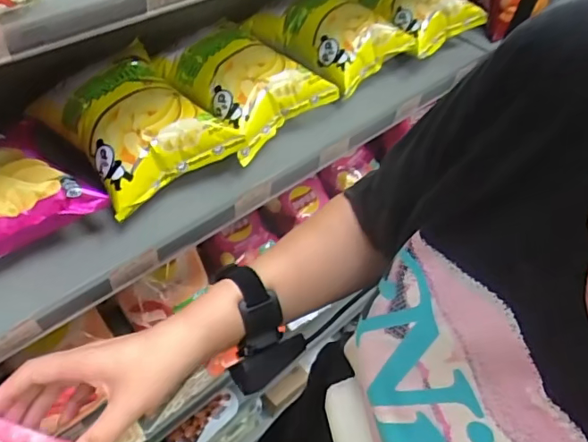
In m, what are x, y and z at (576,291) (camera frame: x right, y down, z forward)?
(0.148, 0.037, 0.266)

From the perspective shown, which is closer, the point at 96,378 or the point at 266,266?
the point at 96,378

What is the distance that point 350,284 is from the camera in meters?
0.475

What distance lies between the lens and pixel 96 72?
602 mm

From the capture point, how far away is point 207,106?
0.624m

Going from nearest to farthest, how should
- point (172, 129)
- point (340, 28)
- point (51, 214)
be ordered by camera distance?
point (51, 214), point (172, 129), point (340, 28)

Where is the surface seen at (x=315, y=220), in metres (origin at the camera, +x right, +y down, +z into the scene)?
(0.021, 0.000, 0.483)

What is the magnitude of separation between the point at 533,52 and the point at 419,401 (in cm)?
21.2

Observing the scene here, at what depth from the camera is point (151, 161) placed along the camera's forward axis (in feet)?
1.789

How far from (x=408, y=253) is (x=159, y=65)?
0.480 metres

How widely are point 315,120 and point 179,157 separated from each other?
0.226 m

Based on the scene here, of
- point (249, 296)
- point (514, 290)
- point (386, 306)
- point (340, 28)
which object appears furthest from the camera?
point (340, 28)

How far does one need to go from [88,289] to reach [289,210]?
1.312 feet

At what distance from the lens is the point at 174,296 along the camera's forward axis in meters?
0.712

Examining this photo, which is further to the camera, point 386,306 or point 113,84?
point 113,84

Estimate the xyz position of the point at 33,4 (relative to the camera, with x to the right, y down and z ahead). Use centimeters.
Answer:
(-18.8, -15.6, 36.6)

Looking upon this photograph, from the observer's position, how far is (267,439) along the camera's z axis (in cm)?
85.3

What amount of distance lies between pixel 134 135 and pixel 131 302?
0.272m

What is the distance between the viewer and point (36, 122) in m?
0.616

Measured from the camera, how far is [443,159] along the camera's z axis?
30.8 centimetres

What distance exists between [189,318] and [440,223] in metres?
0.220

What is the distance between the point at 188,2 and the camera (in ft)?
1.428

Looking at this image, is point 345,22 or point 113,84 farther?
point 345,22
